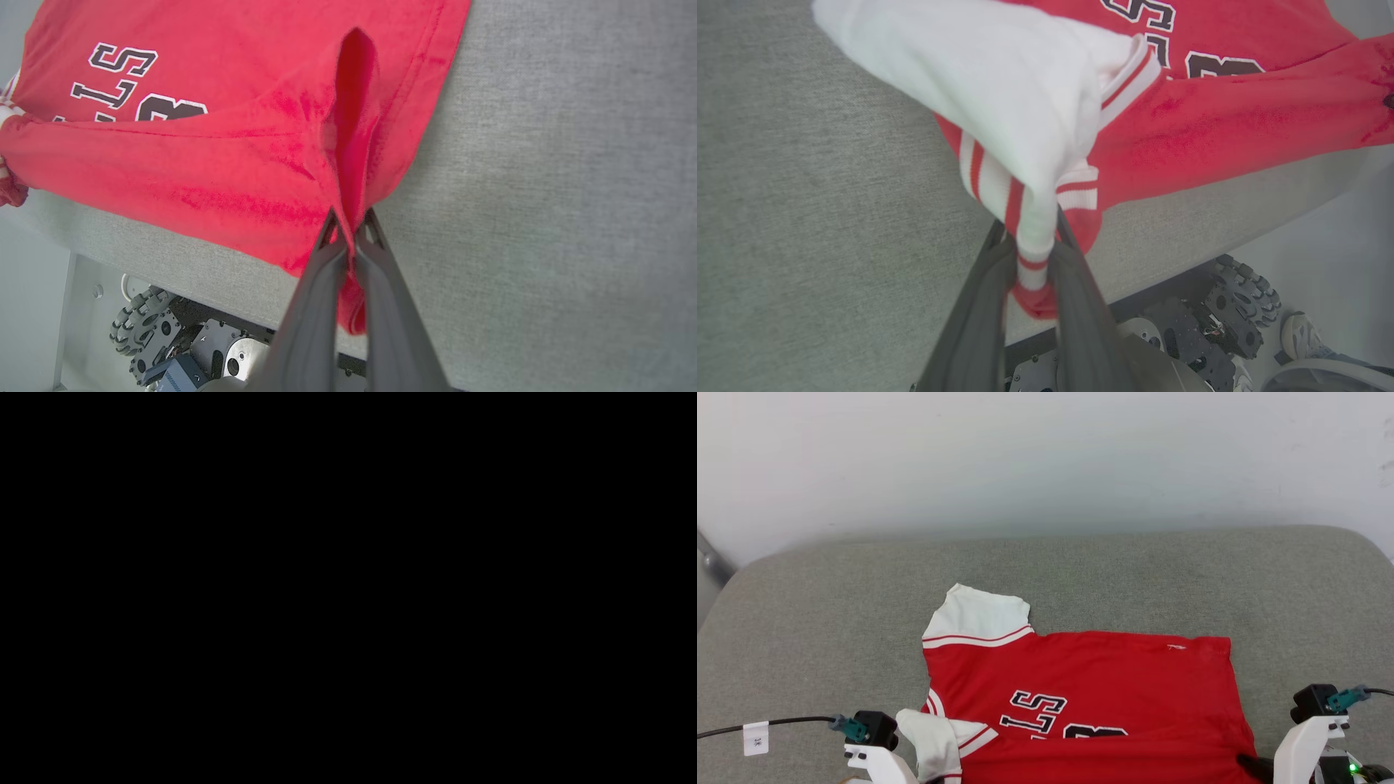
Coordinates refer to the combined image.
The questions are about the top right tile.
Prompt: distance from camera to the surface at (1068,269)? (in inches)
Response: 2.9 in.

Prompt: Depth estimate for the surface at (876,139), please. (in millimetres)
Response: 131 mm.

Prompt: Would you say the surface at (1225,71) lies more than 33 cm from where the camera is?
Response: No.

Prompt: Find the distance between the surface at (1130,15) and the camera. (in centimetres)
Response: 16.6 cm.

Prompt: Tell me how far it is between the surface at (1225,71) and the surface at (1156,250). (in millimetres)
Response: 142 mm.

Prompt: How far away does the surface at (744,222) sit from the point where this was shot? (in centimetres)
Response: 11.4 cm.

